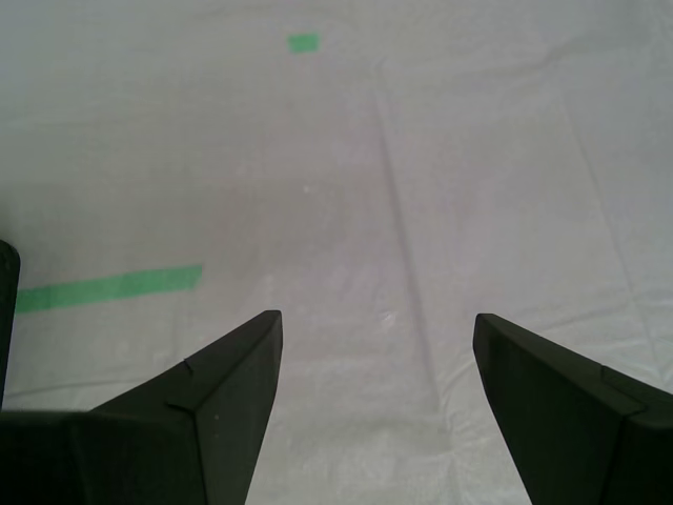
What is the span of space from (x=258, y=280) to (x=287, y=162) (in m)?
0.104

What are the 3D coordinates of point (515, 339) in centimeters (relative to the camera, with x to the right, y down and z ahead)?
(3.7, 1.8, 8.6)

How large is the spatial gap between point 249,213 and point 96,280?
0.129 metres

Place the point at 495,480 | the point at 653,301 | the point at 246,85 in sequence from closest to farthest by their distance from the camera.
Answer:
the point at 495,480 → the point at 653,301 → the point at 246,85

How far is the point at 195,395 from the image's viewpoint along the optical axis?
61mm

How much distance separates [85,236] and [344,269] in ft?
0.687

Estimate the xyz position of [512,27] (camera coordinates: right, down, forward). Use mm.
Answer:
(163, -219, 388)

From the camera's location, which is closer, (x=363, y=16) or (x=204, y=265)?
(x=204, y=265)

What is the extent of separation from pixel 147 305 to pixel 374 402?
0.611ft

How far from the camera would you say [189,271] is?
1.038ft

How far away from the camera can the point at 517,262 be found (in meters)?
0.322

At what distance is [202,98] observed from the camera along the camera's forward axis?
1.184 feet

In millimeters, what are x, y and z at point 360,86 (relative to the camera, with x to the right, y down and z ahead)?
(15, -152, 366)

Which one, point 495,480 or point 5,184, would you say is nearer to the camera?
point 495,480

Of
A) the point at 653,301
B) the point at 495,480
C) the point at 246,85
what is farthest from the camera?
the point at 246,85

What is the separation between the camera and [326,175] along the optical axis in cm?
34.1

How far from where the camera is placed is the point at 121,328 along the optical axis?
0.304 m

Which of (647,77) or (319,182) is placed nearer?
(319,182)

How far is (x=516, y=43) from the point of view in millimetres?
382

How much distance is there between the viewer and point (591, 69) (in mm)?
375

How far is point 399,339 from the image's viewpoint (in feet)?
1.012

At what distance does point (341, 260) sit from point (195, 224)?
0.122m

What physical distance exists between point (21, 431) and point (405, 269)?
0.973 feet
